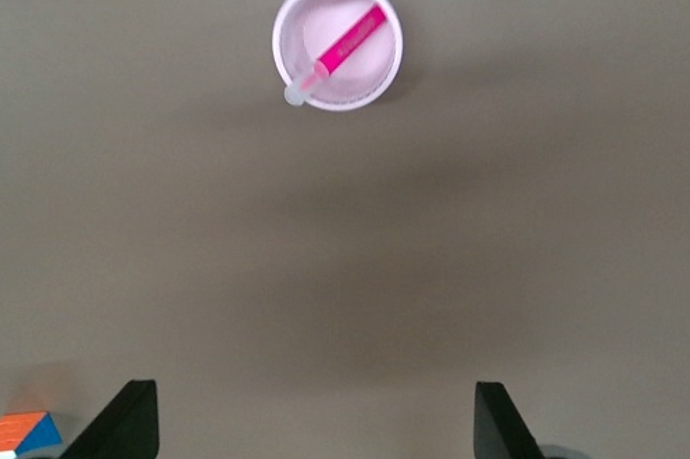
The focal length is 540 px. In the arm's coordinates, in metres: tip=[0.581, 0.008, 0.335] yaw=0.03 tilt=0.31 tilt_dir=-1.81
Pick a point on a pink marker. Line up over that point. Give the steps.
Pink marker: at (297, 93)
Spot straight below the gripper: (371, 115)
Error right in the picture ≈ -0.045 m
Error up in the picture ≈ 0.043 m
Picture right, in the arm's axes = (cos(yaw), sin(yaw)) = (cos(0.03), sin(0.03)) = (1.000, 0.030)
Picture up, in the arm's axes = (-sin(yaw), cos(yaw)) = (-0.030, 1.000)
Move = error right * picture right + error up * picture up = -0.045 * (1.000, 0.030) + 0.043 * (-0.030, 1.000) = (-0.046, 0.042) m
Goal = tip + move = (0.581, 0.008) + (-0.046, 0.042) = (0.535, 0.050) m
Length of the move = sqrt((-0.046)^2 + 0.042^2) = 0.062 m
Lined up before moving (within 0.02 m)? 0.062 >= 0.02, so no
